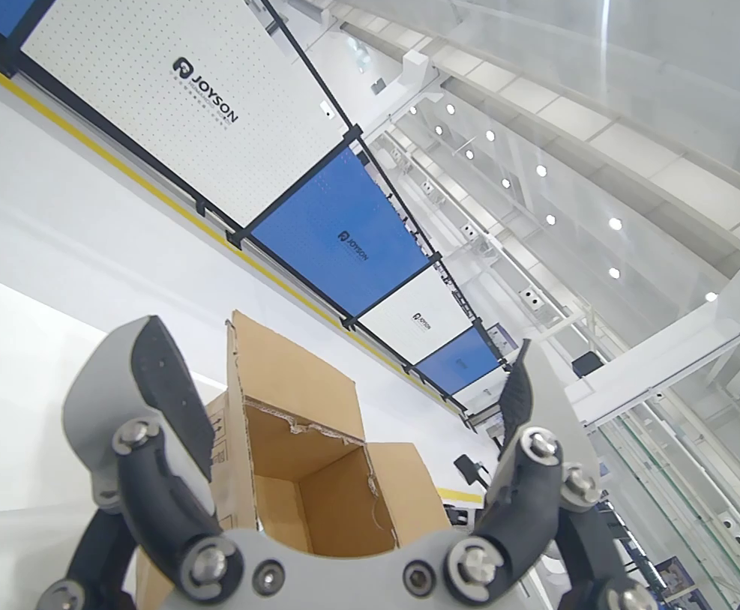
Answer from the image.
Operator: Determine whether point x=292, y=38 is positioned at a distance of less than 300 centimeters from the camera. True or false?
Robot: true
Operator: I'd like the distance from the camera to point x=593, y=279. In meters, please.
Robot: It's roughly 8.93 meters from the lens.
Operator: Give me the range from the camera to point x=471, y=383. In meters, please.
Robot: It's 5.71 meters away.
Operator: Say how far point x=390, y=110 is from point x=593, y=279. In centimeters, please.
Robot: Roughly 671 centimeters in a straight line.
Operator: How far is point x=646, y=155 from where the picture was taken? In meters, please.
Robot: Looks like 7.80 meters.
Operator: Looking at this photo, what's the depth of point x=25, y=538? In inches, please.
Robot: 11 inches from the camera.
